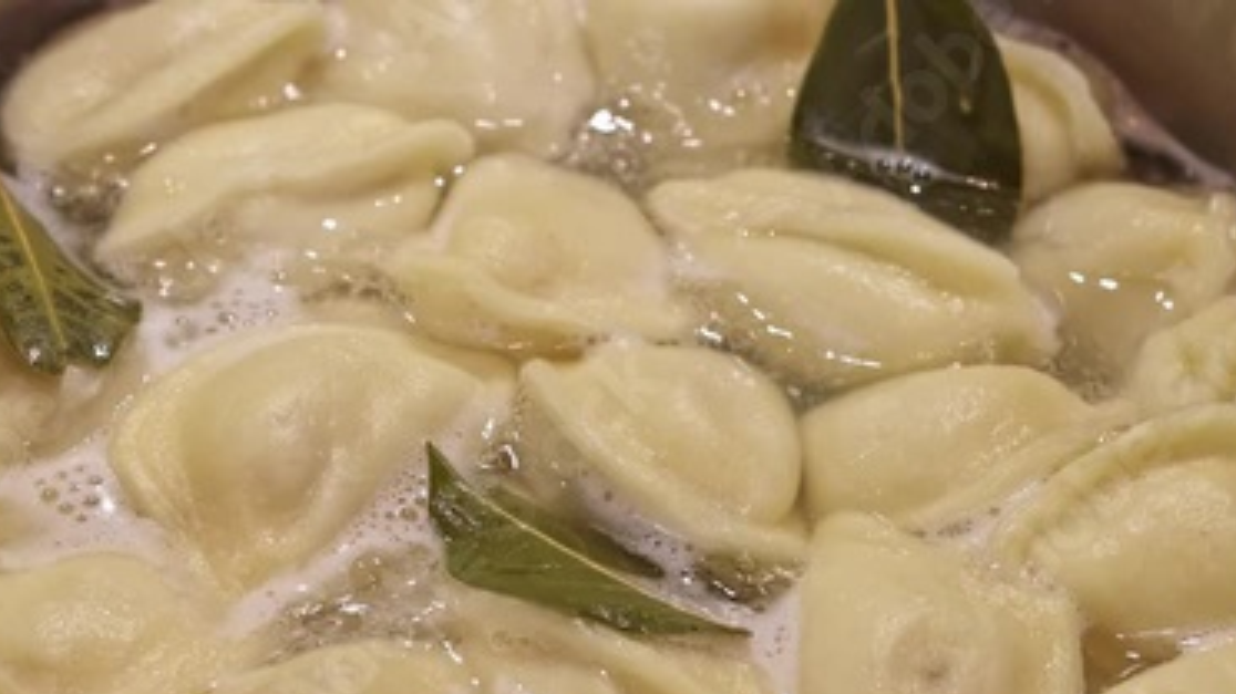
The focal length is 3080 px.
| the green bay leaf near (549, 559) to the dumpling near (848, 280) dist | 2.9 in |
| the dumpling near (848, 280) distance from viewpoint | 18.3 in |
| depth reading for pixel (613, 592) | 16.5 in |
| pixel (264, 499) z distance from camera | 17.2 in |
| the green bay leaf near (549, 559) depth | 16.6 in |
